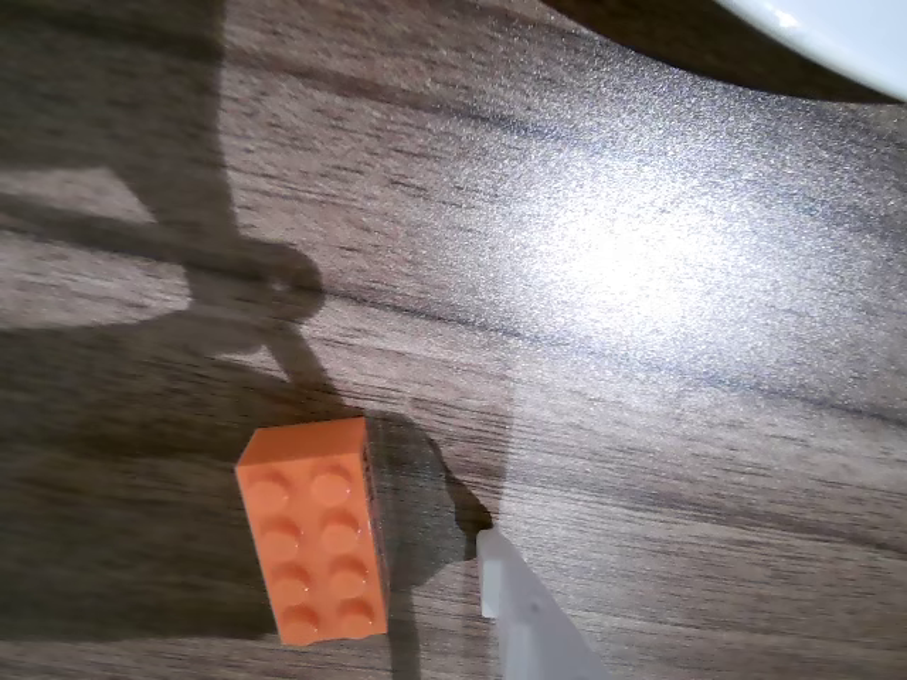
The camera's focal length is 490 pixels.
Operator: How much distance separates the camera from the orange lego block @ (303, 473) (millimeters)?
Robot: Depth: 64 millimeters.
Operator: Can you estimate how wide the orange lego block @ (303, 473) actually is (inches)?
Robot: 0.6 inches, roughly.
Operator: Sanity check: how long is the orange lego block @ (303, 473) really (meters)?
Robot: close to 0.032 meters
